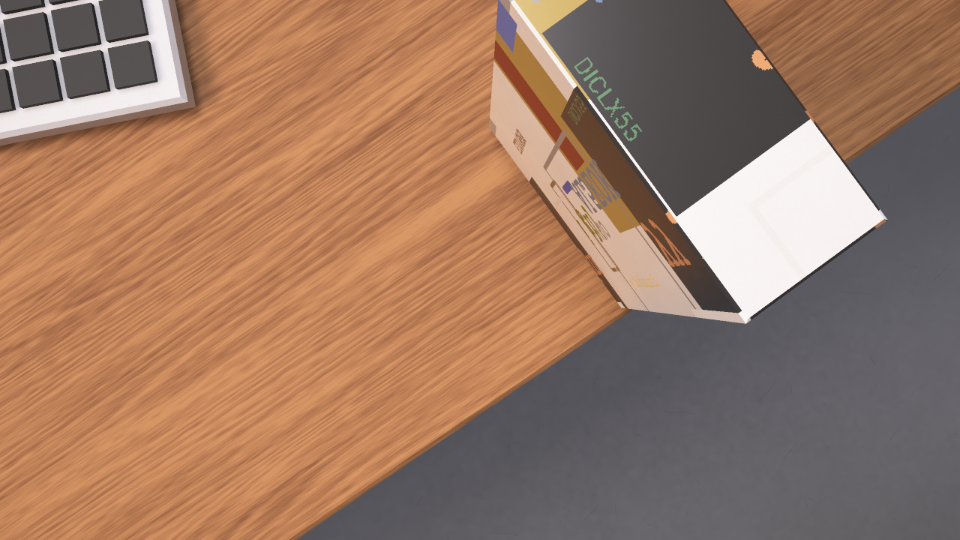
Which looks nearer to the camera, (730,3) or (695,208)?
(695,208)

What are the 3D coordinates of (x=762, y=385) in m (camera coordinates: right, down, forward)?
(0.371, 0.152, 1.182)

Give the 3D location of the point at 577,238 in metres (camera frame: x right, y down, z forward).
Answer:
(0.038, -0.012, 0.347)

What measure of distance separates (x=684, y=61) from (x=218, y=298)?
235 mm

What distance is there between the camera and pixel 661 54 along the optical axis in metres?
0.196

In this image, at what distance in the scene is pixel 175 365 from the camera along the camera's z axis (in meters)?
0.366

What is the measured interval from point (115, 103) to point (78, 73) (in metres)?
0.018

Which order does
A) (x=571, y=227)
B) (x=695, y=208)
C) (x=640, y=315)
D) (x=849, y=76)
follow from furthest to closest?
(x=640, y=315)
(x=849, y=76)
(x=571, y=227)
(x=695, y=208)

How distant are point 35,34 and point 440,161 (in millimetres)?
166

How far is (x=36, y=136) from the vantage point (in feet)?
1.192

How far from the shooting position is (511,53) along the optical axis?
23.2 centimetres

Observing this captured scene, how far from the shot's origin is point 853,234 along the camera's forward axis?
0.195 m

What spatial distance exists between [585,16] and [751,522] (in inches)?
43.55

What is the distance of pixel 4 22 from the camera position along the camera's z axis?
1.154 feet

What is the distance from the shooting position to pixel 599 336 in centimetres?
118.2

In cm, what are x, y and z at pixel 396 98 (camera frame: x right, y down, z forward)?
(-3.4, -7.0, 36.9)

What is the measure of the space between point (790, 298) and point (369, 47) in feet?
3.092

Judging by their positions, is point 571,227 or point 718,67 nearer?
point 718,67

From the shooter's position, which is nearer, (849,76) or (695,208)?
(695,208)

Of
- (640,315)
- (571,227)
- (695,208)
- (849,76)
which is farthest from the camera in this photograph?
(640,315)

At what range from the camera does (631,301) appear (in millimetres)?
330

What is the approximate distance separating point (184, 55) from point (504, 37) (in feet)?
0.618

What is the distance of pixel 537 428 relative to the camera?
118.0cm
